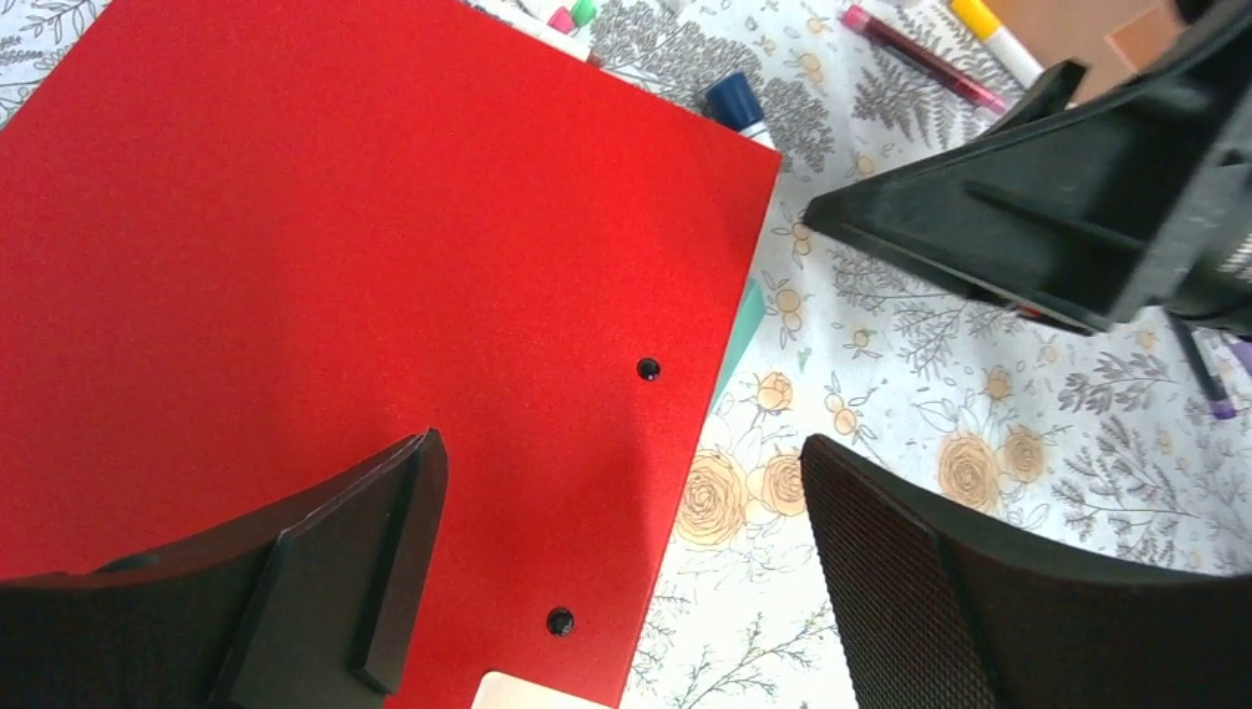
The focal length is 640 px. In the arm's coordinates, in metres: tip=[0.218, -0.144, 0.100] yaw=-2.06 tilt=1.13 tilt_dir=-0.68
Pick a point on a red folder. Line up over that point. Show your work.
Red folder: pixel (371, 229)
Spot straight below the gripper: (554, 457)
Gap right in the picture ≈ -0.060 m
Gap up in the picture ≈ 0.071 m
Picture right, in the arm's axes = (cos(yaw), sin(yaw)) = (cos(-2.06), sin(-2.06)) = (-0.470, -0.883)
Picture up, in the arm's axes = (-sin(yaw), cos(yaw)) = (0.883, -0.470)
Move = gap right × picture right + gap up × picture up = -0.060 × (-0.470, -0.883) + 0.071 × (0.883, -0.470) = (0.091, 0.020) m
Target = tip + move = (0.218, -0.144) + (0.091, 0.020) = (0.309, -0.124) m
Distance to move = √(0.091² + 0.020²) = 0.093 m
Lined up already (within 0.02 m)? 0.093 ≥ 0.02, so no
